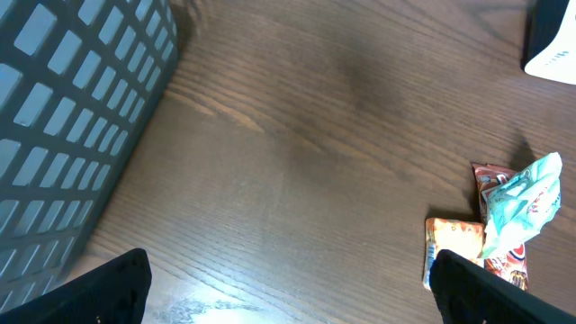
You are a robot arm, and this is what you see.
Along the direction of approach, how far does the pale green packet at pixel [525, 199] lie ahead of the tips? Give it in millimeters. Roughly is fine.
174 millimeters
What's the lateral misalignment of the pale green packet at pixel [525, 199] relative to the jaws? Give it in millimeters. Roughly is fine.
236 millimeters to the right
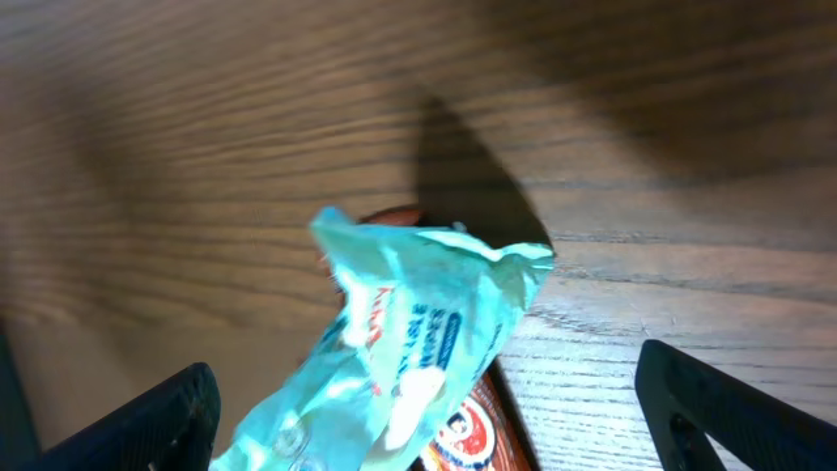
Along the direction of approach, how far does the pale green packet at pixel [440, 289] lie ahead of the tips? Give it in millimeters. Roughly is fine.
37 millimeters
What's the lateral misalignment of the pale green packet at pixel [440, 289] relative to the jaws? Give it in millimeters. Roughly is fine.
8 millimeters to the right
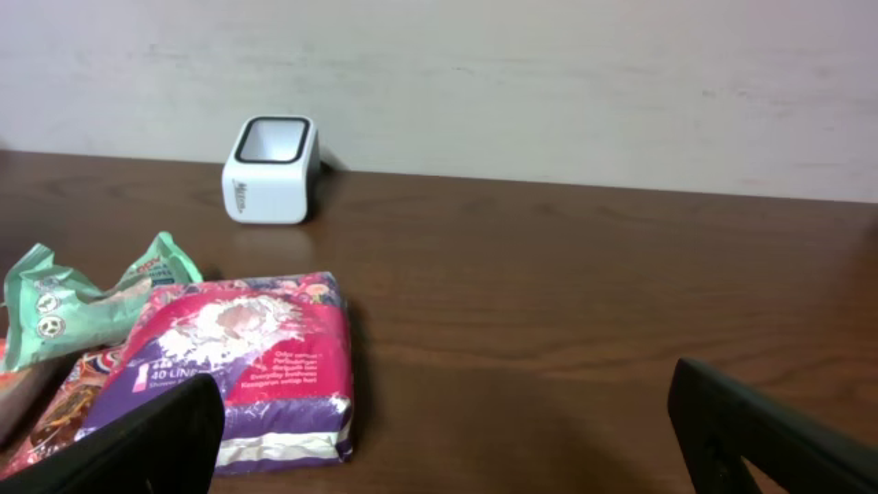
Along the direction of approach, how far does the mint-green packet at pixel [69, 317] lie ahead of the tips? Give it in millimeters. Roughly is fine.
160 millimeters
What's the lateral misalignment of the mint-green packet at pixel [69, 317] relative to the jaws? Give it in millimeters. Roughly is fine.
232 millimeters to the left
